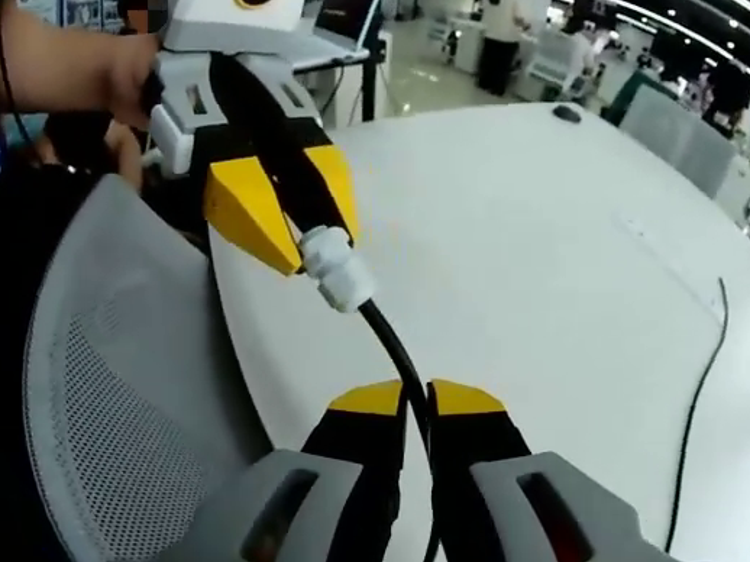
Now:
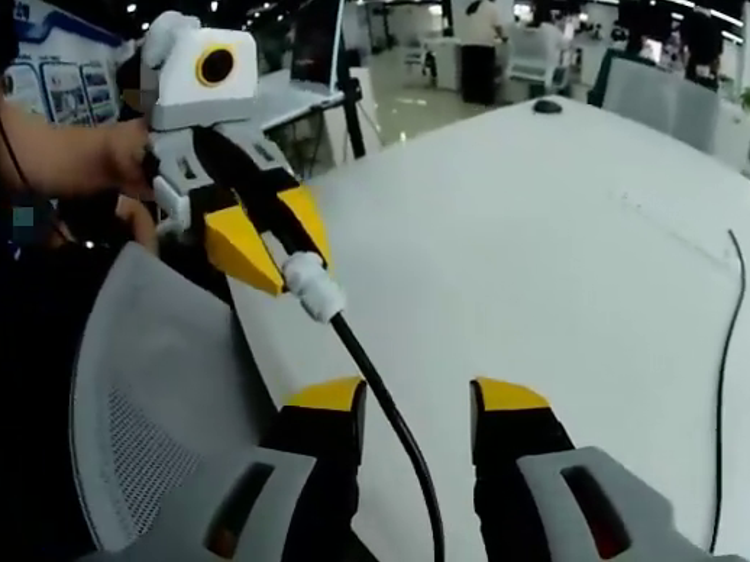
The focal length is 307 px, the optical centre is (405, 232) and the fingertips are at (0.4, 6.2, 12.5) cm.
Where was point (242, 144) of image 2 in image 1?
[268, 82]
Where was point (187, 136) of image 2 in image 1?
[203, 63]
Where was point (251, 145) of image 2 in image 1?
[278, 85]
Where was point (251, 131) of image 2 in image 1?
[280, 69]
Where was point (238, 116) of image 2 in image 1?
[268, 49]
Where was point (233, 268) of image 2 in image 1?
[237, 234]
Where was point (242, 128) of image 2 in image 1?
[270, 64]
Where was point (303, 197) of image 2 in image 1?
[334, 159]
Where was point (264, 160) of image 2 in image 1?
[291, 105]
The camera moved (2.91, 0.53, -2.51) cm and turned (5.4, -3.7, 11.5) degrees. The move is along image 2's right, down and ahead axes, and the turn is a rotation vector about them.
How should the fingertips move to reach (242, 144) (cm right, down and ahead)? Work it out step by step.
Same point in image 1: (268, 82)
Lens distortion: noticeable, but triangulation still works here
Corrected for the turn = (268, 82) rotated by (-5.4, 3.7, -11.5) degrees = (273, 146)
Disparity in x = 273 - 242 = 31 px
Pixels from centre = 273 - 405 = -132 px
Depth = (focal length * move right - pixels from centre * move ahead) / disparity = (307 * 2.91 - (-132) * (-2.51)) / 31 = (893.37 - 331.32) / 31 = 562.05 / 31 = 18.1 cm
Right of the camera: about -11.1 cm
Down from the camera: about -6.0 cm
Offset = (right, down, depth) - fingertips = (-11.1, -6.0, 18.1) - (0.4, 6.2, 12.5) = (-11.5, -12.2, 5.6) cm
Between the fingers? no
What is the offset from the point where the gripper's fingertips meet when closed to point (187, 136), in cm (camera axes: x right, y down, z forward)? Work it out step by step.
Same point in image 1: (203, 63)
Lens distortion: noticeable, but triangulation still works here
Corrected for the turn = (203, 63) rotated by (-5.4, 3.7, -11.5) degrees = (213, 142)
Disparity in x = 213 - 187 = 26 px
Pixels from centre = 213 - 405 = -192 px
Depth = (focal length * move right - pixels from centre * move ahead) / disparity = (307 * 2.91 - (-192) * (-2.51)) / 26 = (893.37 - 481.92) / 26 = 411.45 / 26 = 15.8 cm
Right of the camera: about -14.5 cm
Down from the camera: about -6.4 cm
Offset = (right, down, depth) - fingertips = (-14.5, -6.4, 15.8) - (0.4, 6.2, 12.5) = (-14.9, -12.6, 3.3) cm
Between the fingers? no
